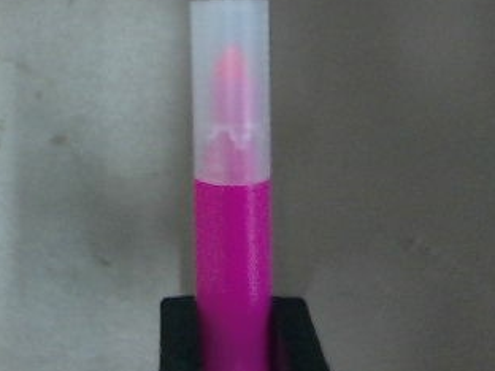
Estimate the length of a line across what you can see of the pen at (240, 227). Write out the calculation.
Actual size ≈ 1.5 cm
Edges: (196, 229), (271, 227)
Apparent size = √((271 − 196)² + (229 − 227)²) = 75 px
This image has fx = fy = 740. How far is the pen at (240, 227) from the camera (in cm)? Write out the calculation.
Distance = focal length × actual size / apparent size = 740 × 1.5 / 75 = 14.8 cm
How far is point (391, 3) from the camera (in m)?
0.175
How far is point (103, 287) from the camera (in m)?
0.181
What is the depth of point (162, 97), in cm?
17.7
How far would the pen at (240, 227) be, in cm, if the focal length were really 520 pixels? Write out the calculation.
Distance = focal length × actual size / apparent size = 520 × 1.5 / 75 = 10.4 cm
